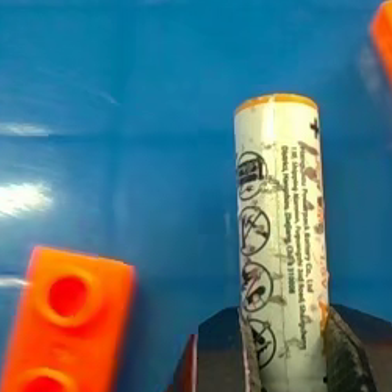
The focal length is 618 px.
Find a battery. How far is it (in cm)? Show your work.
Location: (281, 245)
Edge pixels: (240, 249), (326, 246)
Span in pixels = √((326 - 240)² + (249 - 246)²) = 86 px
Real span ≈ 1.3 cm
Distance from the camera = focal length · real span / span in pixels = 618 · 1.3 / 86 = 9.3 cm
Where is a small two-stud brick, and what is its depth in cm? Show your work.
Location: (53, 353)
Edge pixels: (10, 341), (116, 365)
Span in pixels = √((116 - 10)² + (365 - 341)²) = 109 px
Real span ≈ 1.7 cm
Distance from the camera = focal length · real span / span in pixels = 618 · 1.7 / 109 = 9.6 cm
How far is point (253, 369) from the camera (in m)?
0.081
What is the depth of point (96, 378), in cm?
9.4
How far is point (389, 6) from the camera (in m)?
0.108
